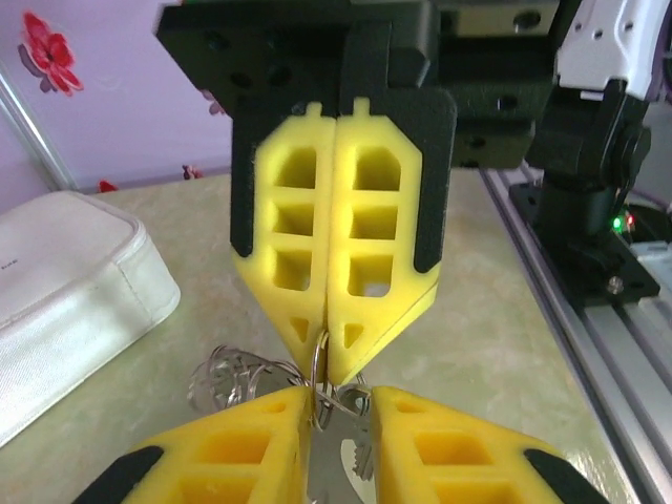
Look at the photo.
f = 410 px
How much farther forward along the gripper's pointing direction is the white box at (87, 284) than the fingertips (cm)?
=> About 22.1 cm
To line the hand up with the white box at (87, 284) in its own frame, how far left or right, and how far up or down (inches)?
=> Left: 8.6 in, then down: 4.9 in
